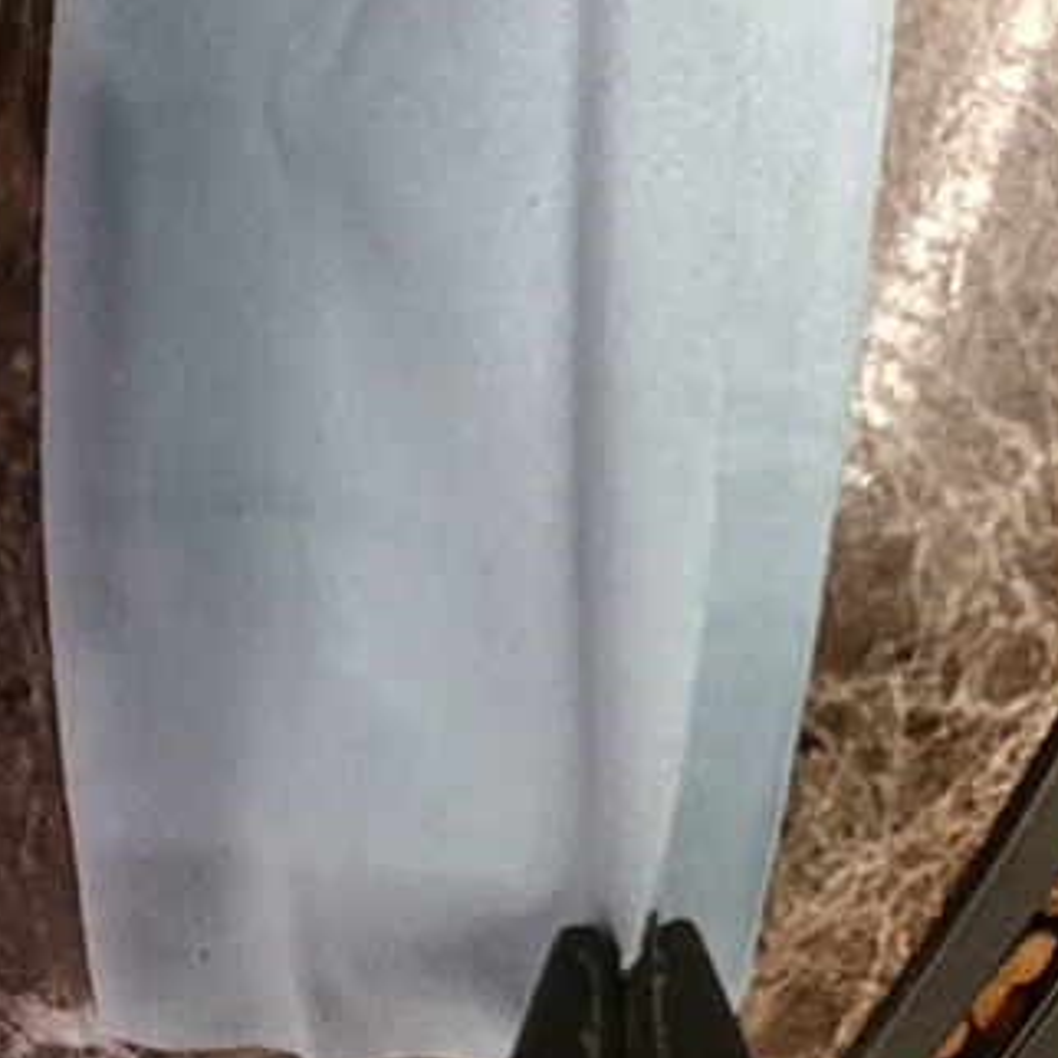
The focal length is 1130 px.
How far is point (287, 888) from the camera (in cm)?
9.8
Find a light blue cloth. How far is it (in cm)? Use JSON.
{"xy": [474, 77], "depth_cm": 8.3}
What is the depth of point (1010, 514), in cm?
9.8
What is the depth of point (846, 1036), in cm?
10.8
